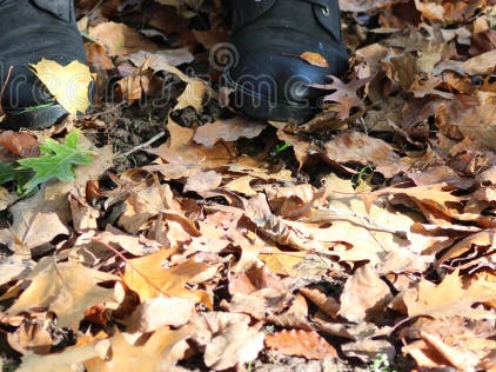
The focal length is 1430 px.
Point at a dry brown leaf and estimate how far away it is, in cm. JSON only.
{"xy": [65, 292], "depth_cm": 98.0}
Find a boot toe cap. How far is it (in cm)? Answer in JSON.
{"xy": [286, 74], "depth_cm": 117.4}
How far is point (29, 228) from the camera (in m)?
1.05
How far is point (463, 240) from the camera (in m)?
1.04
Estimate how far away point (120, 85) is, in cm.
121.3
